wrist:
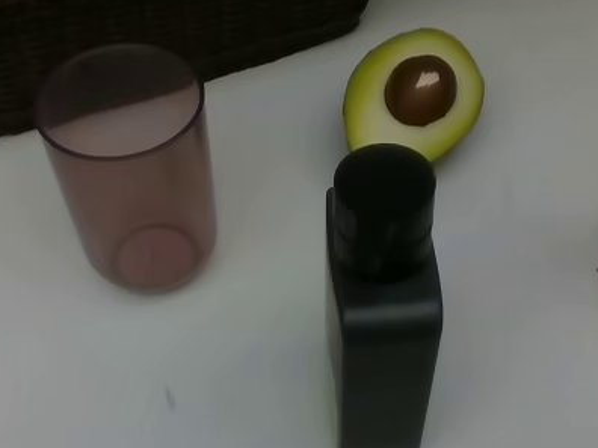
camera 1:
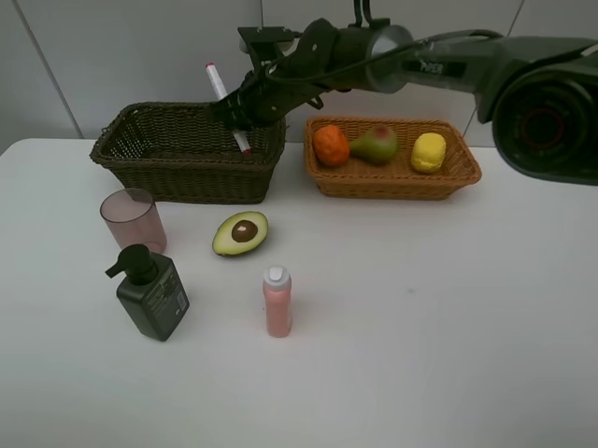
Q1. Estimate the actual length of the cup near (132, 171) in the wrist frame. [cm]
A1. 11.1

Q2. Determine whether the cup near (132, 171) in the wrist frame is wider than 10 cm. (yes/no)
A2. no

